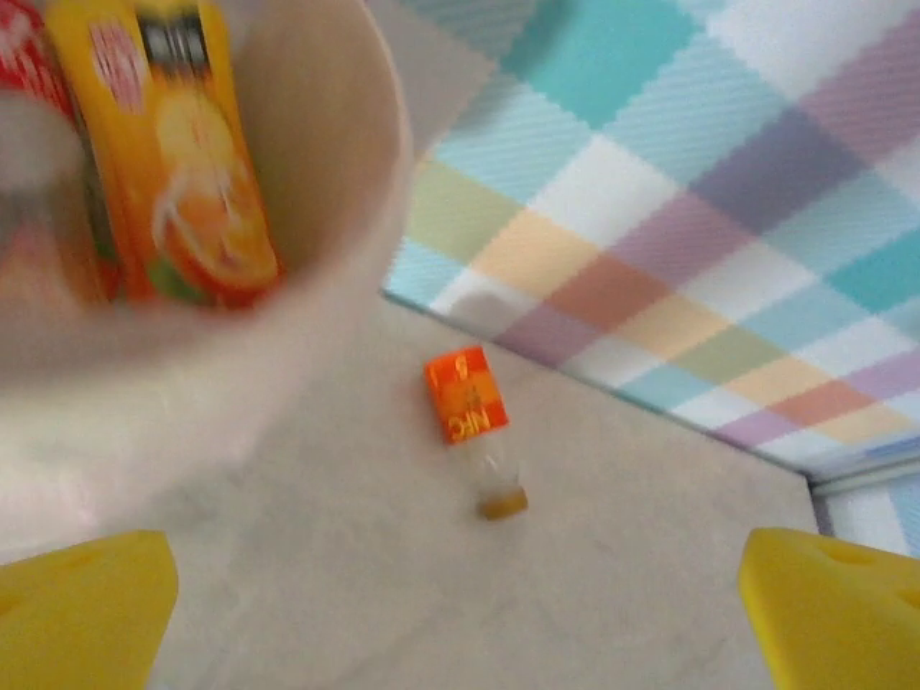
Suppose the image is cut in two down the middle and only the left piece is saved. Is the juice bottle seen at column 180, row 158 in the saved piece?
Yes.
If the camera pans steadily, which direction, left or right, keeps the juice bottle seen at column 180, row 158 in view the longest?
Left.
